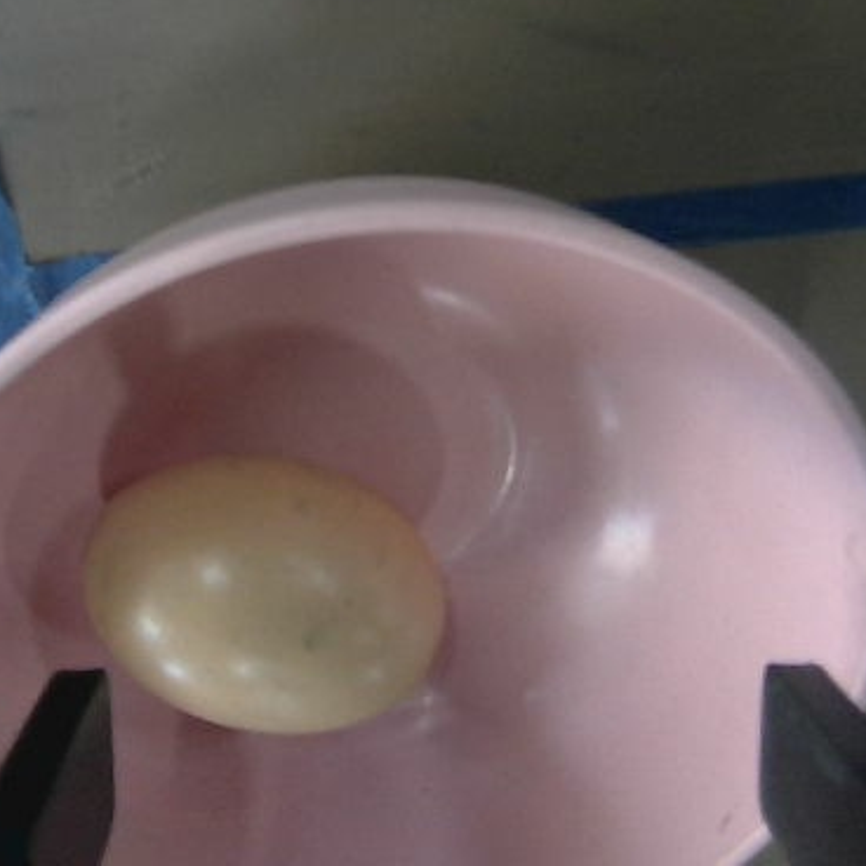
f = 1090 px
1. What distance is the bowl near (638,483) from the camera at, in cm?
Depth: 17.9 cm.
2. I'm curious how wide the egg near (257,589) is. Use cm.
Somewhere near 5.8 cm.
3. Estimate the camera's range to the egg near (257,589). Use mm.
About 167 mm from the camera.
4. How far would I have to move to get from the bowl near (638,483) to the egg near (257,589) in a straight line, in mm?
Somewhere around 64 mm.
